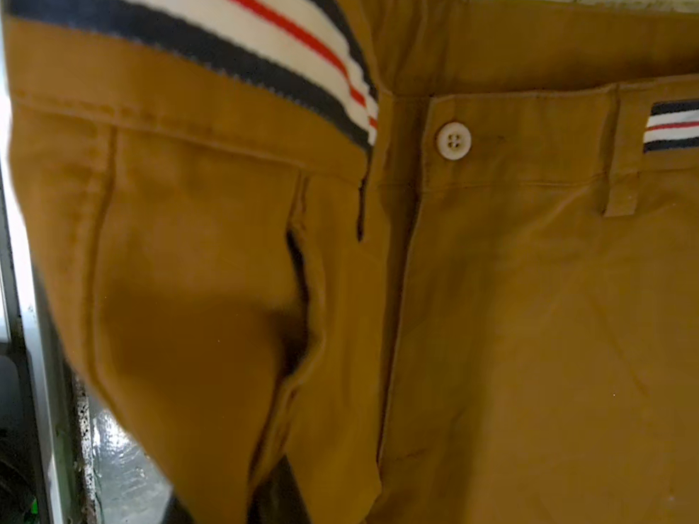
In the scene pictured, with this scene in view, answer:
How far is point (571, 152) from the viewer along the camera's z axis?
0.764 ft

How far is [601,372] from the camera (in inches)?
11.16

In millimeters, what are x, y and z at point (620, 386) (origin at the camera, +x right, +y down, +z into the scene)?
(128, 56, 289)

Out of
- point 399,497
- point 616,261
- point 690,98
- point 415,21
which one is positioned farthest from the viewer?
point 399,497

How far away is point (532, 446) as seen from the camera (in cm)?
29.5

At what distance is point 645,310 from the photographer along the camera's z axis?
0.902ft

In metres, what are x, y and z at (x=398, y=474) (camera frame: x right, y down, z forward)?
(0.022, 0.110, 0.296)

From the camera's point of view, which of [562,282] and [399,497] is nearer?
[562,282]

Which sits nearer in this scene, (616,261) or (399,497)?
(616,261)

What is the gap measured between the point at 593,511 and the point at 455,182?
0.657 ft

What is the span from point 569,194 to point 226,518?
0.705 feet

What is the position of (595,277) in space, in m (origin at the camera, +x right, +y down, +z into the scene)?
(0.109, 0.005, 0.262)

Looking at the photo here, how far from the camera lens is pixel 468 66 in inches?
8.75

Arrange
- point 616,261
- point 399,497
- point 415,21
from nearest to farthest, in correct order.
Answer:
point 415,21, point 616,261, point 399,497

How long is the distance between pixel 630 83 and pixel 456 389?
0.152m

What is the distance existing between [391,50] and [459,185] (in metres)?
0.065

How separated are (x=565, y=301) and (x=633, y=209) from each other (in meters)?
0.047

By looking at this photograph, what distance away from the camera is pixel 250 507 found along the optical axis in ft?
0.258

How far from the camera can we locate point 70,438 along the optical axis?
27.7 centimetres

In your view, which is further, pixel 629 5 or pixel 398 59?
pixel 629 5

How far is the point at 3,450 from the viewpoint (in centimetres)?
25.3

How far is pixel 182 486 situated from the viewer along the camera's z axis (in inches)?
2.47

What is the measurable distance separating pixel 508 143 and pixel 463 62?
39 mm
